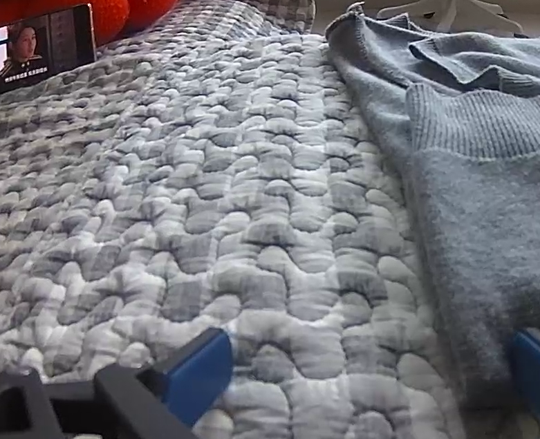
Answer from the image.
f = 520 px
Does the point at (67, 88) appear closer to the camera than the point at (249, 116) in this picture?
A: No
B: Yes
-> A: No
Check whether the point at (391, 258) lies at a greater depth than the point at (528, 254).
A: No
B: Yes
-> B: Yes
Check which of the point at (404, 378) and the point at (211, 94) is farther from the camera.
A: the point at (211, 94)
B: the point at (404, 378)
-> A: the point at (211, 94)
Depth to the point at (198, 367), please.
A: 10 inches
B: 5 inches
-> B: 5 inches
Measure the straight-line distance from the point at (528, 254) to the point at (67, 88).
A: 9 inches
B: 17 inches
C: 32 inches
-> B: 17 inches
